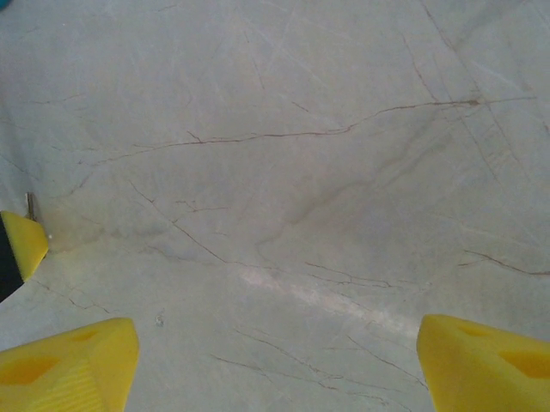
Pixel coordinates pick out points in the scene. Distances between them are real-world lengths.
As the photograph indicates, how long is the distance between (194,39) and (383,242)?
0.339 ft

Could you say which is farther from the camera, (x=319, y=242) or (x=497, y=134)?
(x=319, y=242)

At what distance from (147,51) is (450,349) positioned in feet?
0.49

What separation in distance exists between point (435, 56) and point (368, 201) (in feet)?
0.16

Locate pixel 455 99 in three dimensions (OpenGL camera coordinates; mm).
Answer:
(54, 31, -97)

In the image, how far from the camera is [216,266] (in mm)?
146

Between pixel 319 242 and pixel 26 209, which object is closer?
pixel 319 242

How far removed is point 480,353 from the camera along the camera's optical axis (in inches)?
2.68

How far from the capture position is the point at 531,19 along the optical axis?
8.7 cm

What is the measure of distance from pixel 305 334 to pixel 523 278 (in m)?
0.08

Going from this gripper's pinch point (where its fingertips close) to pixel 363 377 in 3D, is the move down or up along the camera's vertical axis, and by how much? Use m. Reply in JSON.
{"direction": "down", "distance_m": 0.029}

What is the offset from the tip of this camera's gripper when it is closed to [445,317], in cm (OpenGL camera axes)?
(4.3, 0.7, 0.7)

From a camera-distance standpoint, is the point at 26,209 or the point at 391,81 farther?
the point at 26,209

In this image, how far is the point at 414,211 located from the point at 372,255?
0.02 metres

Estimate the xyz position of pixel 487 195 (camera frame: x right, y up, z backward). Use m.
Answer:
(0.064, 0.004, -0.099)

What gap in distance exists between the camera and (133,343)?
3.65 inches

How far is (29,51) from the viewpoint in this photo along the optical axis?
17.0 cm

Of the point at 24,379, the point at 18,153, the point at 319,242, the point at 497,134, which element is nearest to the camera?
the point at 24,379

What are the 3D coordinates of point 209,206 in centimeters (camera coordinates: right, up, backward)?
(-2.6, 0.0, -14.2)

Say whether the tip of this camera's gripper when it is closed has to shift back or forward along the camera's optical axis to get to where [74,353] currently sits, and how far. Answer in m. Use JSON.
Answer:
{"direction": "back", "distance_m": 0.022}

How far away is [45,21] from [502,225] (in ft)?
0.69

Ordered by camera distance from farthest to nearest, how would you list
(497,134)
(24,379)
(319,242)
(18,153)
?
(18,153)
(319,242)
(497,134)
(24,379)

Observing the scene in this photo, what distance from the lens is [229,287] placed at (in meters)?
0.14

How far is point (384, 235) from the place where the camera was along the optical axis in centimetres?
11.3

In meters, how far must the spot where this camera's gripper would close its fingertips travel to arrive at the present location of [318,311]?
0.04

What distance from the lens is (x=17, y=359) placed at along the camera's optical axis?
7.1 centimetres

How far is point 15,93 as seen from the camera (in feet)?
0.60
